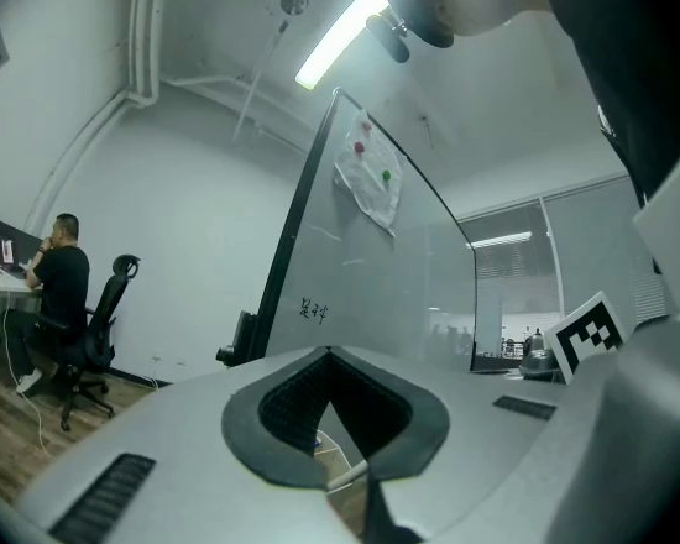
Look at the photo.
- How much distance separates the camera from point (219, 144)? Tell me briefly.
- 5.7 ft from the camera.
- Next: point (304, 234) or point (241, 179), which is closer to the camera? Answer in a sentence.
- Point (304, 234) is nearer.
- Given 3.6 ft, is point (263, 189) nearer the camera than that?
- nope
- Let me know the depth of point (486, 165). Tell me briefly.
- Roughly 6.1 ft from the viewpoint.
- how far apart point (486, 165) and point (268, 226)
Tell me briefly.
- Around 9.6 ft.
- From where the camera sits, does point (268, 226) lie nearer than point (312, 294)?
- nope
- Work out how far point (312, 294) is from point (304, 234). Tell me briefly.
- 0.3 ft or so.
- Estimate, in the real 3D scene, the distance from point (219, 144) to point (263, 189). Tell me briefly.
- About 2.7 ft apart.
